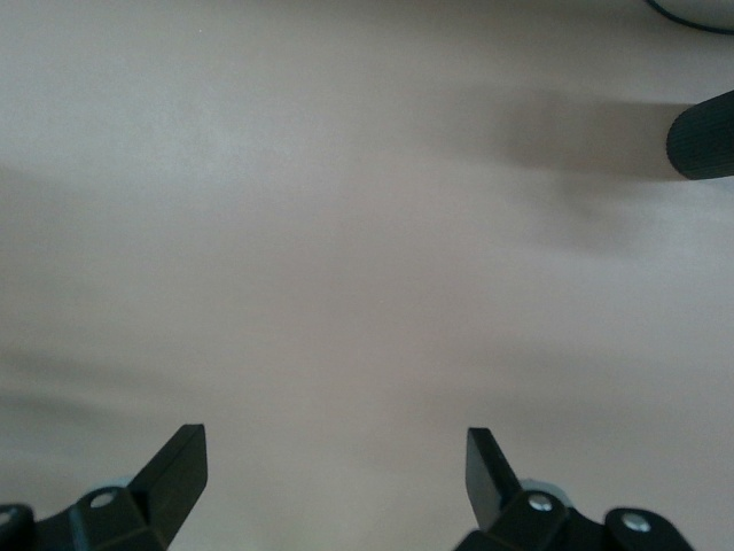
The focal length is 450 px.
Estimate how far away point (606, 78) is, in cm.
55.4
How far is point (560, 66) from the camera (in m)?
0.553
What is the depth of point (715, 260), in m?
0.580
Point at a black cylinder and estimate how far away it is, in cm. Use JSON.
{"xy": [702, 134], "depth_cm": 48.8}
